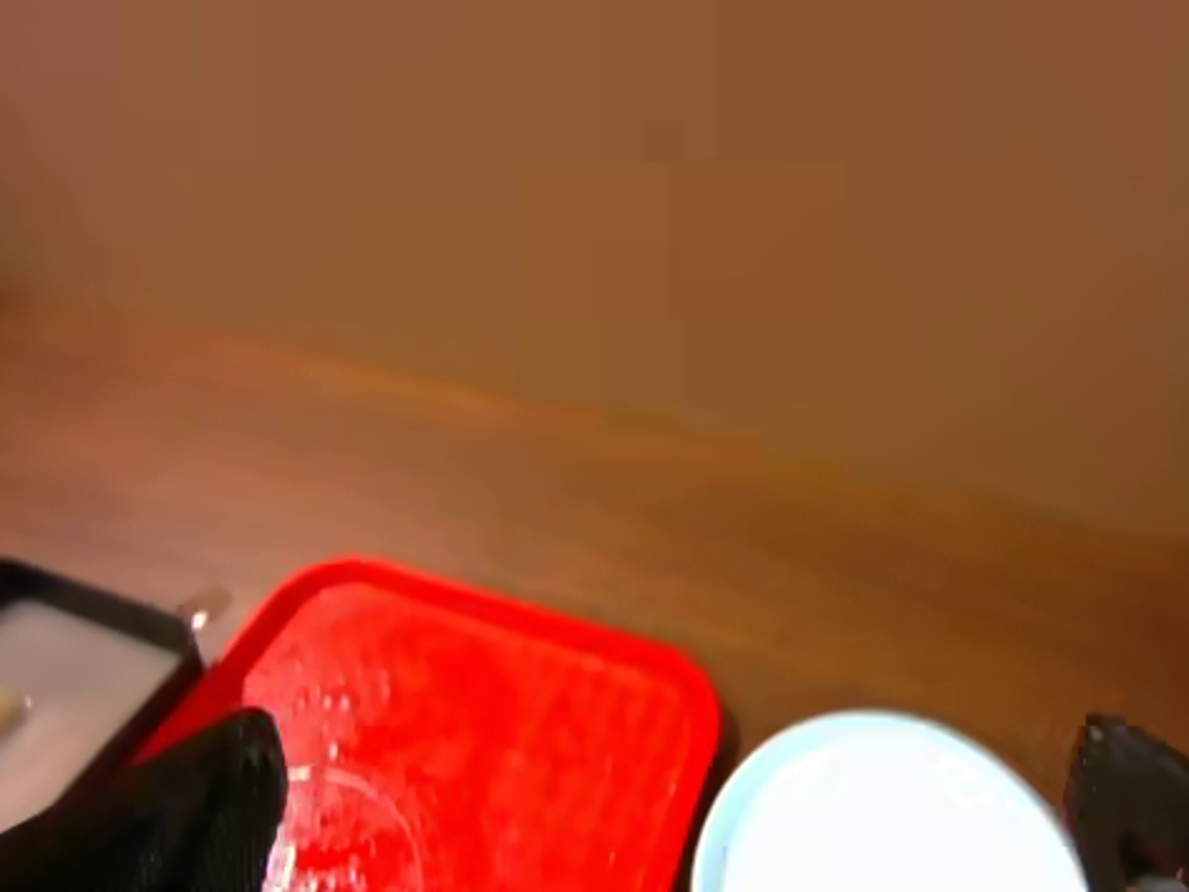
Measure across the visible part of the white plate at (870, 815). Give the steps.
Physical span ≈ 16.7 cm
Edges: (714, 808), (1046, 808)
Span in the image = 1046 - 714 = 332 px
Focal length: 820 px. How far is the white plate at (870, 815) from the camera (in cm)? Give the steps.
Distance from the camera = focal length × physical span / span in the image = 820 × 16.7 / 332 = 41.2 cm
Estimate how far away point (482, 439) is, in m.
0.653
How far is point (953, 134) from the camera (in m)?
0.444
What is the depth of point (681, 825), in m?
0.427
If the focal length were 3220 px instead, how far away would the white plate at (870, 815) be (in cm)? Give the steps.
Distance from the camera = focal length × physical span / span in the image = 3220 × 16.7 / 332 = 162.0 cm
